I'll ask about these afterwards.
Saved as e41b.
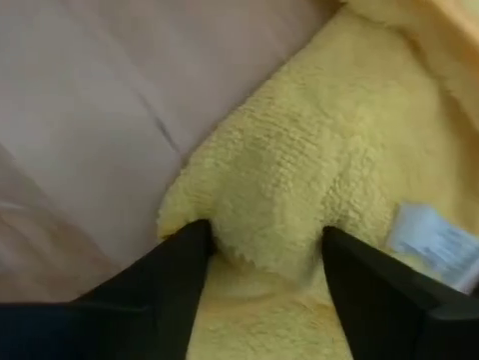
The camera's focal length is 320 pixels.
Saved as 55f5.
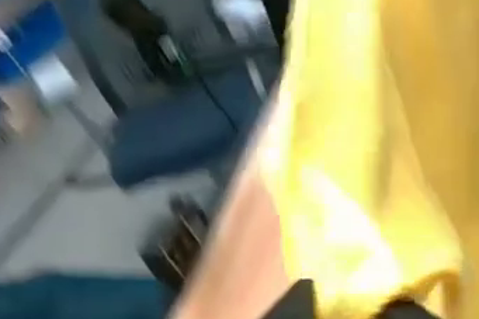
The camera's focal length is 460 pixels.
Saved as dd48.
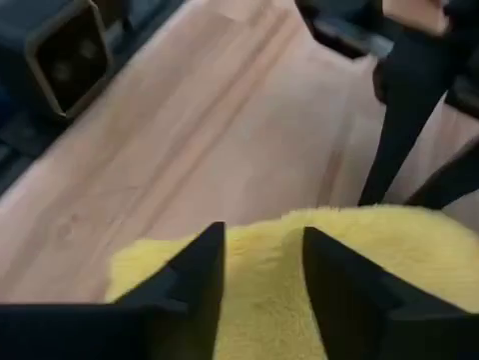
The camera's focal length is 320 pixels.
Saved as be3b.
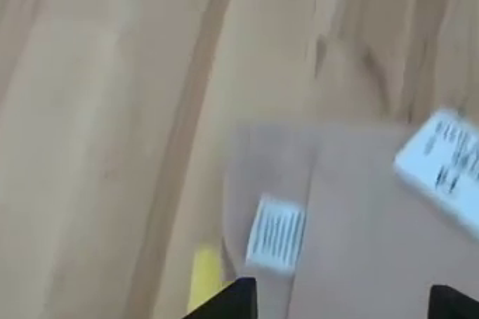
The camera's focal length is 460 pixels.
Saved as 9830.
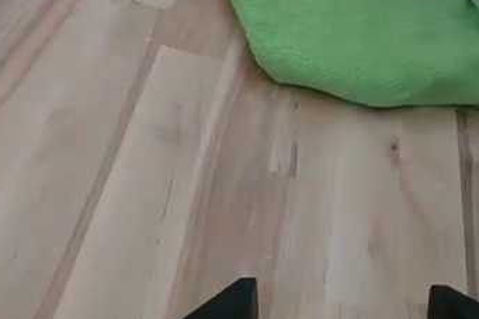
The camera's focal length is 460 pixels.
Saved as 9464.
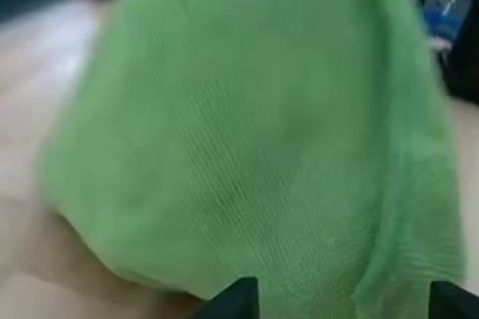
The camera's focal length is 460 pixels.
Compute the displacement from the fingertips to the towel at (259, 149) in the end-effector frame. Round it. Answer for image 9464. Left: 1 inch / up: 1 inch / forward: 2 inches
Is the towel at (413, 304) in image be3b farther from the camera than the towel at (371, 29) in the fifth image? No
